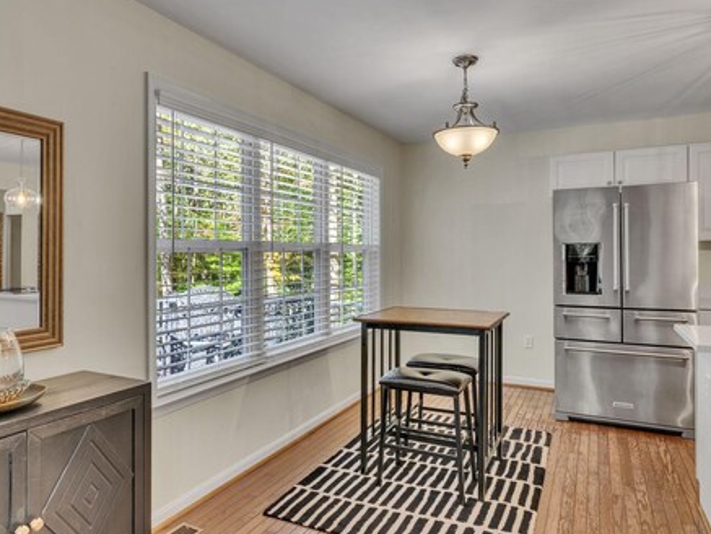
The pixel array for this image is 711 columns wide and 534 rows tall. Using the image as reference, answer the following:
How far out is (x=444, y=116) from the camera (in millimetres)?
4361

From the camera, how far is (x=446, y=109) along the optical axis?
13.7 ft

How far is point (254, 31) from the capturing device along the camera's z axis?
2.63 metres

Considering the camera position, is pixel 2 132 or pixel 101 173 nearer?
pixel 2 132

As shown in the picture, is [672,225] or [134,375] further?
[672,225]

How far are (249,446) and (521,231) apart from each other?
3.33 metres

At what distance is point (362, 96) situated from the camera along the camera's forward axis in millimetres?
3816

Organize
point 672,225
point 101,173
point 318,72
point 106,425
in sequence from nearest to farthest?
point 106,425 → point 101,173 → point 318,72 → point 672,225

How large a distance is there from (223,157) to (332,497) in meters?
2.01

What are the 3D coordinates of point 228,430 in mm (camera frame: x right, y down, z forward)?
(-745, 952, 2966)

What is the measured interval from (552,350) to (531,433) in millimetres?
1348

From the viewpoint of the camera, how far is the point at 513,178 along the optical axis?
510cm

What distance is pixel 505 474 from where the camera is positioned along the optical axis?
317 cm

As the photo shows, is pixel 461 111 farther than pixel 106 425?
Yes

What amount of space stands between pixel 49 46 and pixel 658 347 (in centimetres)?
424

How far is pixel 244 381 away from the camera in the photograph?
309 centimetres

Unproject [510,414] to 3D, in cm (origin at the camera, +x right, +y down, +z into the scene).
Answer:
(129, 123, 437)

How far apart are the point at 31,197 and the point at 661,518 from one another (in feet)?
10.8

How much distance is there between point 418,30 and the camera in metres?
2.62

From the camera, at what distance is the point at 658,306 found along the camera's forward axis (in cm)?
390

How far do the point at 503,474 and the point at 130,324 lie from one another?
7.64 feet

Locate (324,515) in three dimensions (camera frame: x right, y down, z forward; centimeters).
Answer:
(-16, 128, 266)

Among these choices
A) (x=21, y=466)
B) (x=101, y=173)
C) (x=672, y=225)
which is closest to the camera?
(x=21, y=466)
